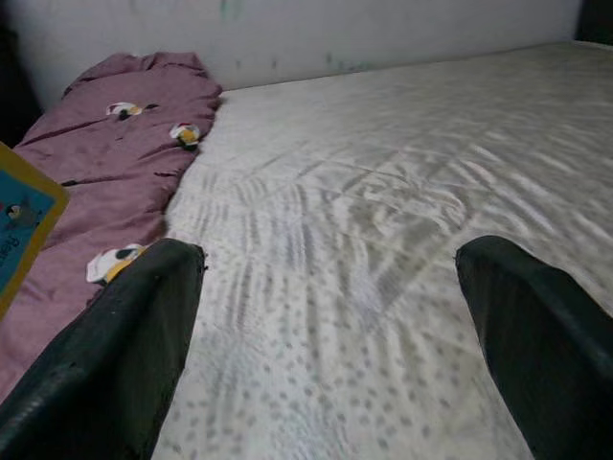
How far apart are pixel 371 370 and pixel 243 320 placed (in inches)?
5.30

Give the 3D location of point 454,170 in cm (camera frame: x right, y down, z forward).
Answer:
(22.5, -8.7, 60.0)

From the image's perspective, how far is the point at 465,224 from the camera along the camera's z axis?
1.551 ft

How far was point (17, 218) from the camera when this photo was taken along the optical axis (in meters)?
0.241

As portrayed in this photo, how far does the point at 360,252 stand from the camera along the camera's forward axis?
45.2 centimetres

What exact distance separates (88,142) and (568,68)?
1206 millimetres

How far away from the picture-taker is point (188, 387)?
1.064ft

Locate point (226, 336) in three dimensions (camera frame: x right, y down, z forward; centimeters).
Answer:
(-7.7, 10.5, 36.8)

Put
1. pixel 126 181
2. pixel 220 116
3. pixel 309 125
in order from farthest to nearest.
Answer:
pixel 220 116, pixel 309 125, pixel 126 181

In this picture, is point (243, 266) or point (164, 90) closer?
point (243, 266)

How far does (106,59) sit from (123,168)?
2.214 feet

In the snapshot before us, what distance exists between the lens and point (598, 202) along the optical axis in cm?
47.8

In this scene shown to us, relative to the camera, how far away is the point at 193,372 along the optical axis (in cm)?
33.7

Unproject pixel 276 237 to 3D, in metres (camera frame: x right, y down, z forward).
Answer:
(-0.041, 0.014, 0.502)

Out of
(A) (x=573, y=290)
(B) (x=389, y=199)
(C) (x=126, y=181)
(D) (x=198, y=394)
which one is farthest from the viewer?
(C) (x=126, y=181)

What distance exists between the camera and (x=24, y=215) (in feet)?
0.804

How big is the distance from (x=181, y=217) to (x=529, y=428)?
21.96 inches

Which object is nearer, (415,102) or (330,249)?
(330,249)

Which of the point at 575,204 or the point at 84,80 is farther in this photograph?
the point at 84,80

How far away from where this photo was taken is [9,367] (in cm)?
33.1

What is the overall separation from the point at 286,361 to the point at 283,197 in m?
0.301

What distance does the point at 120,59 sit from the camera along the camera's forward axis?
1.161m

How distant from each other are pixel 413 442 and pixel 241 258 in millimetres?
277
